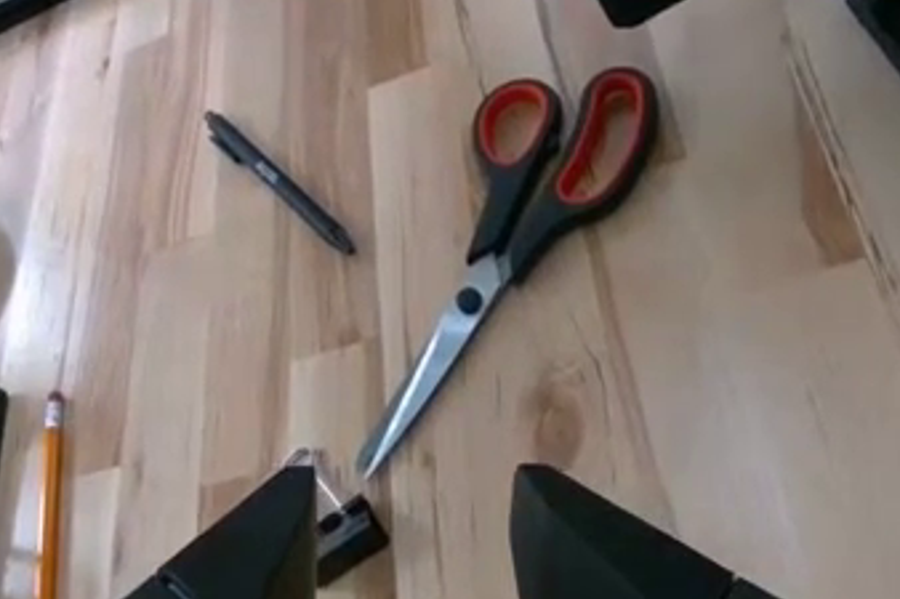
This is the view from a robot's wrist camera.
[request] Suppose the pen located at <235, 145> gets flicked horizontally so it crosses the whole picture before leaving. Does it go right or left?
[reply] right
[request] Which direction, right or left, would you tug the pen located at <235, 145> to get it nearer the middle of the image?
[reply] right
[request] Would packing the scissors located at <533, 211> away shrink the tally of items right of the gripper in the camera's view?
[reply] yes
